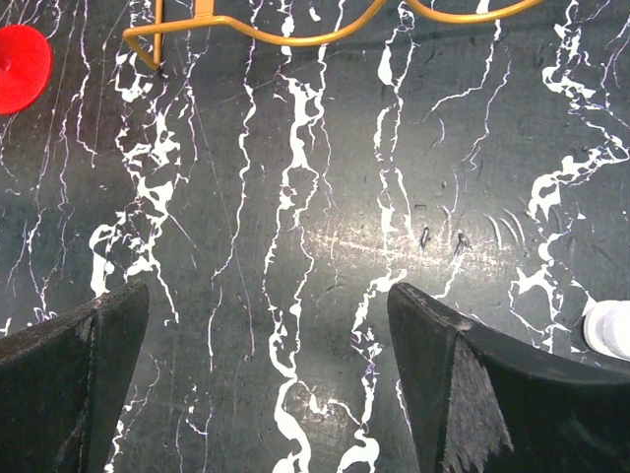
<question>How much further from the camera does the spot at pixel x=20, y=254 appear to be than the spot at pixel x=80, y=362 in inches?</question>
<answer>8.0 inches</answer>
<question>Could you tell me how far apart the spot at pixel x=80, y=362 and the spot at pixel x=44, y=369 really are in inches?</question>
<answer>0.6 inches</answer>
<question>Camera-to-spot at pixel x=219, y=361 range in inches?</question>
<answer>10.6 inches</answer>
<question>Range to the spot at pixel x=44, y=369 in inches?</question>
<answer>3.2 inches</answer>
<question>I'm wondering how far the spot at pixel x=445, y=371 is from the spot at pixel x=219, y=361. [inches]</question>
<answer>7.8 inches</answer>
